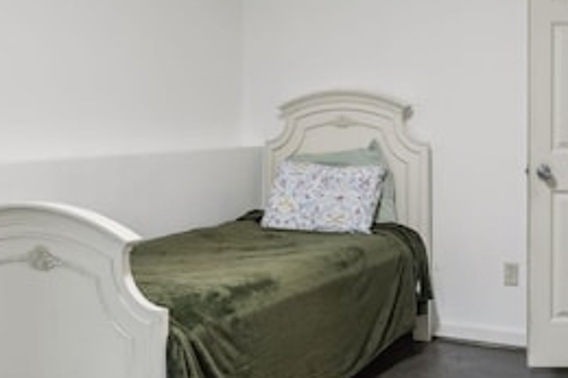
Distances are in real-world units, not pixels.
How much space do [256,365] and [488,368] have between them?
1377mm

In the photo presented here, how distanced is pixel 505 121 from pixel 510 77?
0.22 metres

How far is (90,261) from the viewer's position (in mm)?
2399

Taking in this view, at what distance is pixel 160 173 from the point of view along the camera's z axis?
12.7ft

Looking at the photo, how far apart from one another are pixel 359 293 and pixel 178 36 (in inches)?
68.7

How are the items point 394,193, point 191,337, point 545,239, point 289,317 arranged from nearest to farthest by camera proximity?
point 191,337 < point 289,317 < point 545,239 < point 394,193

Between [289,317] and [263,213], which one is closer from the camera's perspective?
[289,317]

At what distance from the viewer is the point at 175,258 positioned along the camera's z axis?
3.20 metres

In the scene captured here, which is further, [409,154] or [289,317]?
[409,154]

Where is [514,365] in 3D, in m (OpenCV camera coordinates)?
(1.08, 0.82, 3.54)

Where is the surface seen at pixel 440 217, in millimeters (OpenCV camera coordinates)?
(819, 147, 3951)

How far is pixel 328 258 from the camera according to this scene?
319 cm

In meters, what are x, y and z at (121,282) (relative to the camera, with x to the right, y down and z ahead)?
(-0.46, 0.26, 2.33)

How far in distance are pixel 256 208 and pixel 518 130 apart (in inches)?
62.2

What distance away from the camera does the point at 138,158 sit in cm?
373

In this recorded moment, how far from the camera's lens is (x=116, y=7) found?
147 inches

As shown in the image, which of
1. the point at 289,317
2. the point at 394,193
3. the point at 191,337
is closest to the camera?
the point at 191,337

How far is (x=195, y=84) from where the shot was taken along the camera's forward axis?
13.9ft

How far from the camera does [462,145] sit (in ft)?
12.7

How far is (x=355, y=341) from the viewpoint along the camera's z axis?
3247 millimetres

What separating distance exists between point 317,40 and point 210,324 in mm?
2277

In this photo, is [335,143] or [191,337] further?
[335,143]

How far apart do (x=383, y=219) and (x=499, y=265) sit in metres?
0.63
